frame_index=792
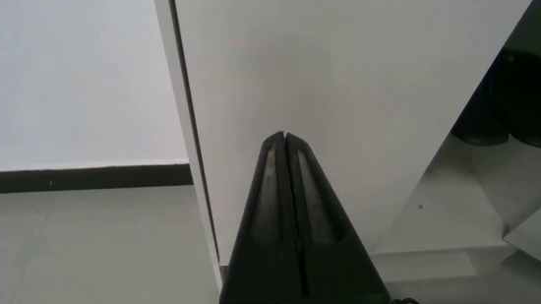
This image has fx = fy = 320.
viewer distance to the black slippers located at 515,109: 40 centimeters
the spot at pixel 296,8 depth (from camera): 19 centimeters
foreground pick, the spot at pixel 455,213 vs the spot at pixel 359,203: the spot at pixel 359,203
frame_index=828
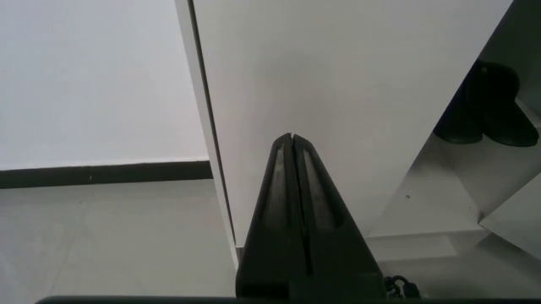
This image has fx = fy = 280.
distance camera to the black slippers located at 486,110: 39 centimeters
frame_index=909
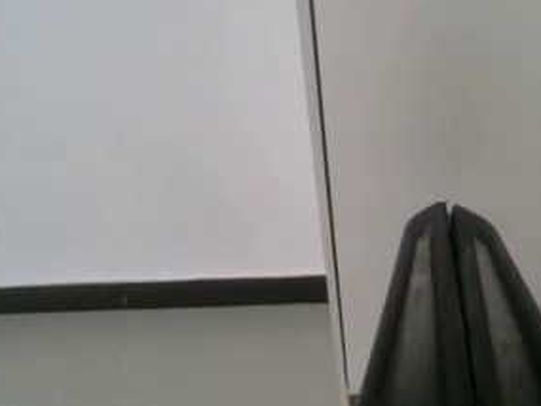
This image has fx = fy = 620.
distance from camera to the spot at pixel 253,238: 100 centimeters
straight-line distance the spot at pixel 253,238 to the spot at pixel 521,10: 64 centimeters
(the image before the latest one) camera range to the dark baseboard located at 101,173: 68 centimeters
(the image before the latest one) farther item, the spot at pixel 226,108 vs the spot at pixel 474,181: the spot at pixel 474,181
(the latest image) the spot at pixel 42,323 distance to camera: 115 centimeters
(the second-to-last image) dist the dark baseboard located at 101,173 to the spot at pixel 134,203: 11 centimeters
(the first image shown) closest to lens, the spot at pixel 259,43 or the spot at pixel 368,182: the spot at pixel 259,43
